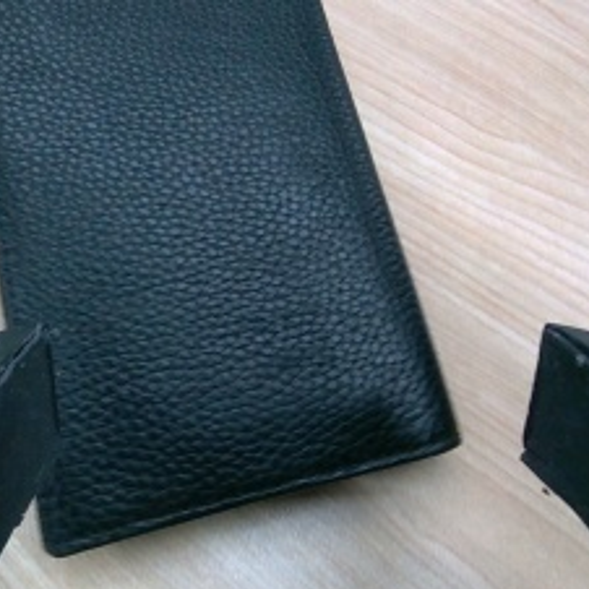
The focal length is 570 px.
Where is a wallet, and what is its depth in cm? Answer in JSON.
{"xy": [199, 254], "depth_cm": 14.1}
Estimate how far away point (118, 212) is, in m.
0.144
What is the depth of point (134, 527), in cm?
12.4
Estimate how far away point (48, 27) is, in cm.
16.6
